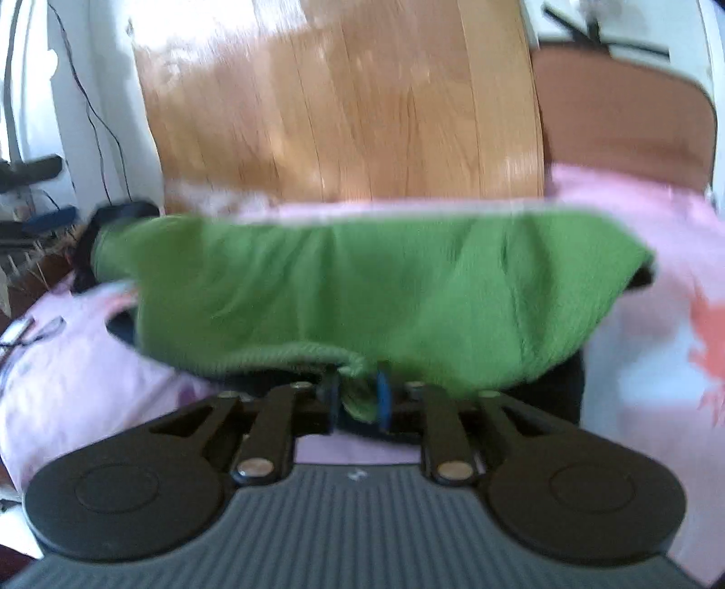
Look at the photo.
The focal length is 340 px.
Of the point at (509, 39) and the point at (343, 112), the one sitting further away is the point at (343, 112).
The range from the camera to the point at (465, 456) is 5.9 centimetres.
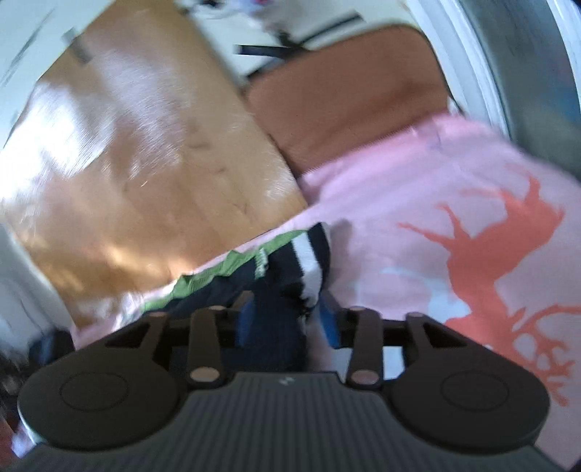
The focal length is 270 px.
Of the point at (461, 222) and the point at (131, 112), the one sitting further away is the point at (131, 112).
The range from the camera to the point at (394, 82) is 33.3 centimetres.
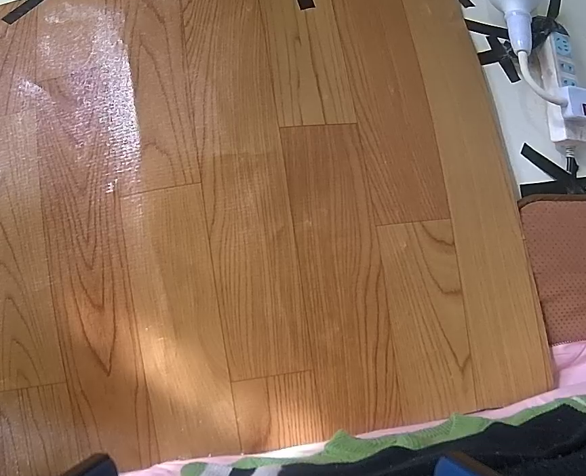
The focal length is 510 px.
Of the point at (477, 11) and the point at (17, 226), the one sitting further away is the point at (477, 11).
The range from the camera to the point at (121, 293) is 50.3 centimetres.
